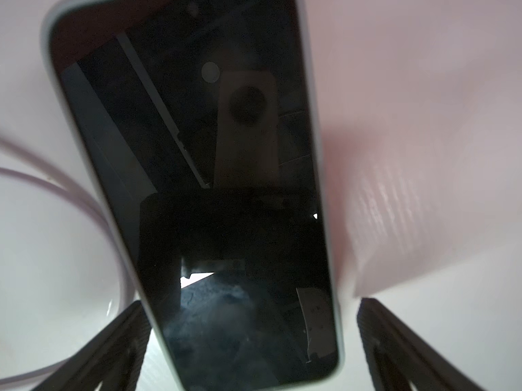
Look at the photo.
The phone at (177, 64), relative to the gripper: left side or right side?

left

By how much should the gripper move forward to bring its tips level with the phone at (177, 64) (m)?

0.013

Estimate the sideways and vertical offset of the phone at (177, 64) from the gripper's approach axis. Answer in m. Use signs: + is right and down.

[-0.023, -0.087]

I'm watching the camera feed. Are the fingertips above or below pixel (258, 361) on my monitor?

above

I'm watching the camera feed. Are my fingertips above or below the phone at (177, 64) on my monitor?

below

